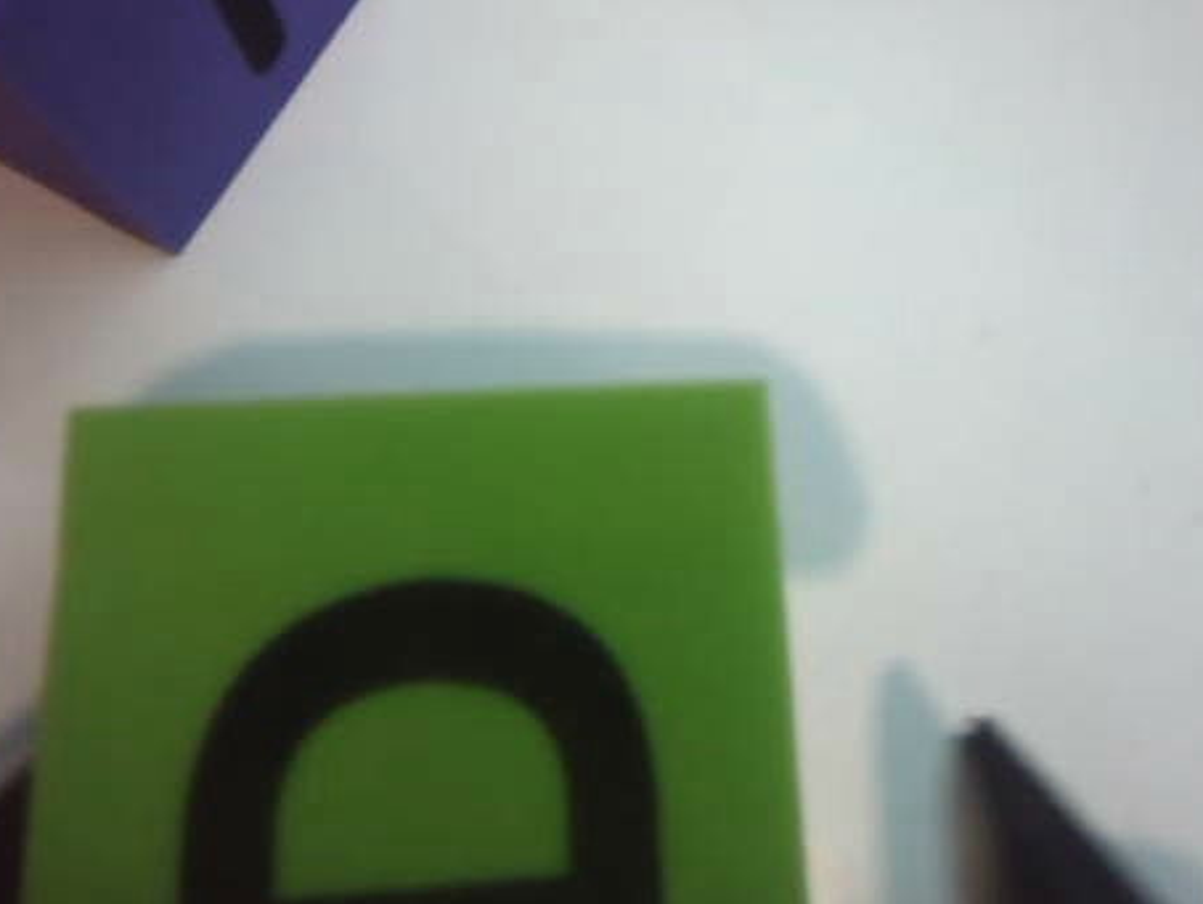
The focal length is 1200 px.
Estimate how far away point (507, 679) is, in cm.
8.3
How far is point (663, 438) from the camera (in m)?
0.089
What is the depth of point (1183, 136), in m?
0.153
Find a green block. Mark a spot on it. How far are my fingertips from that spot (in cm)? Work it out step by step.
Where the fingertips would meet: at (543, 759), depth ≈ 9.6 cm
Green block: at (409, 658), depth ≈ 8.3 cm
Ahead = object depth − fingertip depth = 8.3 − 9.6 = -1.3 cm
Right of the fingertips ≈ -0.8 cm
Down from the fingertips ≈ -1.2 cm
Distance = √(ahead² + right² + down²) = √((-1.3)² + (-0.8)² + (-1.2)²) = 1.9 cm
